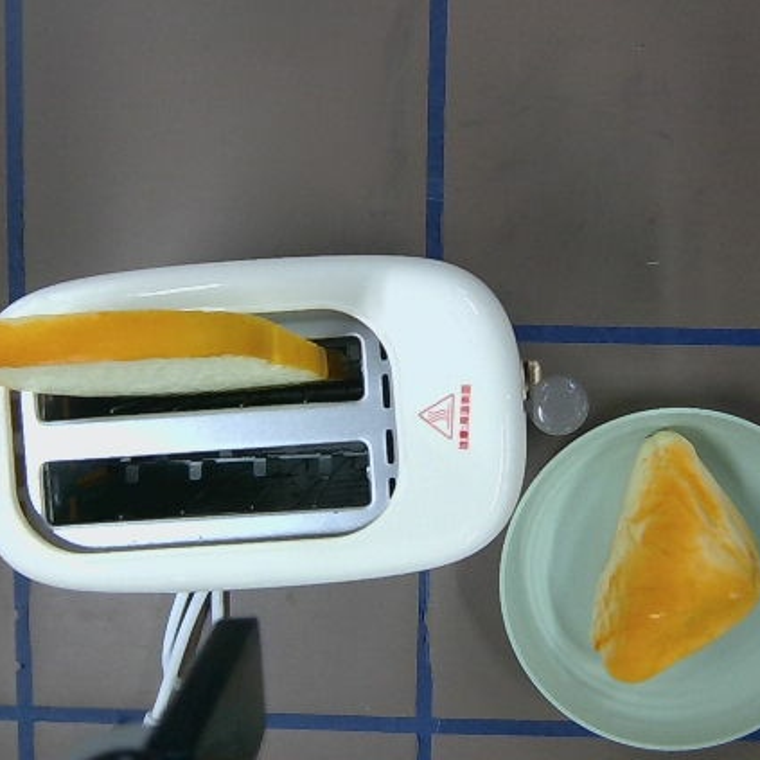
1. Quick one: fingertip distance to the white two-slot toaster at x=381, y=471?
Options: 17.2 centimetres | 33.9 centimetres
17.2 centimetres
